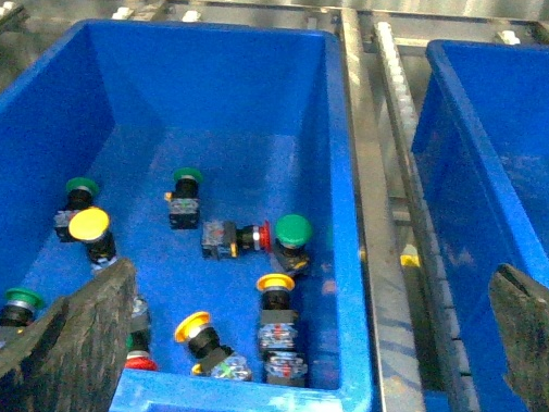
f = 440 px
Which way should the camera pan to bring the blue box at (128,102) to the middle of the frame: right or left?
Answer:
left
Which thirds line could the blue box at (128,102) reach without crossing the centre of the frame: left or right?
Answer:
left
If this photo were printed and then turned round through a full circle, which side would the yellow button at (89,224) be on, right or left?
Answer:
left
